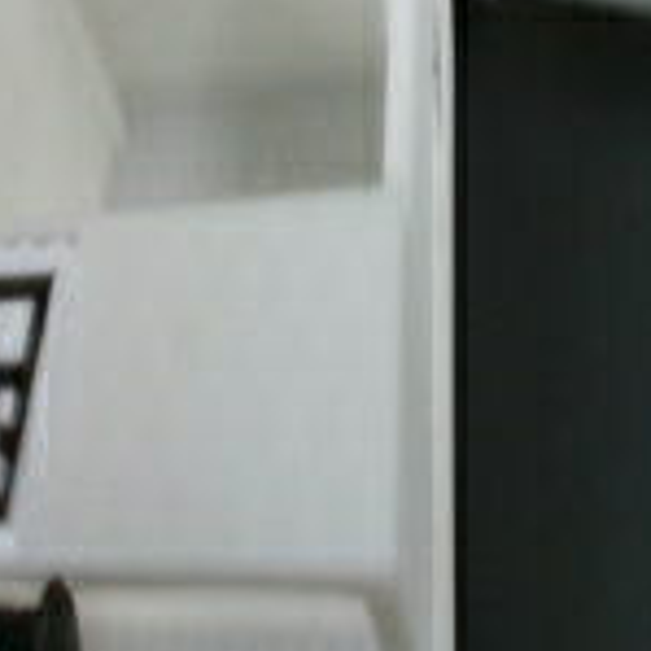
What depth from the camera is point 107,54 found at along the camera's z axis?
227mm

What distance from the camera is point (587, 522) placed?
0.545 feet

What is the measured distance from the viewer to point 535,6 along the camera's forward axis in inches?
8.19

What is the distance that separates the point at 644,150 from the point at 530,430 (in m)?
0.056

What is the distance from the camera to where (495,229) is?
19.2cm

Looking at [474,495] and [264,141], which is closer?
[474,495]

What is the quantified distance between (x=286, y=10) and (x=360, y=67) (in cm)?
2.6

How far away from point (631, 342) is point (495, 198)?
42 millimetres

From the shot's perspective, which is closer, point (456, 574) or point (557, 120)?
point (456, 574)

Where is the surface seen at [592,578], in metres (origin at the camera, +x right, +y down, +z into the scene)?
(0.063, 0.033, 0.163)

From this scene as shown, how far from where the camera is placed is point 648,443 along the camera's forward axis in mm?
168

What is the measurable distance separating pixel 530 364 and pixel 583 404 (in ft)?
0.046

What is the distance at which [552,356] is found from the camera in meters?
0.179

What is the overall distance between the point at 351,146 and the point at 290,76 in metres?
0.028

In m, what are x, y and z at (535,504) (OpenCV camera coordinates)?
(0.052, 0.025, 0.170)

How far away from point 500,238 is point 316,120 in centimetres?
6.2

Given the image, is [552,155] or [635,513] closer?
[635,513]

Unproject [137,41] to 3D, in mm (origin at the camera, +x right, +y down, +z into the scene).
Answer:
(-62, -53, 228)

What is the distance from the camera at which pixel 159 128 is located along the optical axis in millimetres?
230

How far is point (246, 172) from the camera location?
218mm

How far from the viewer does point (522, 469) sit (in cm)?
17.3
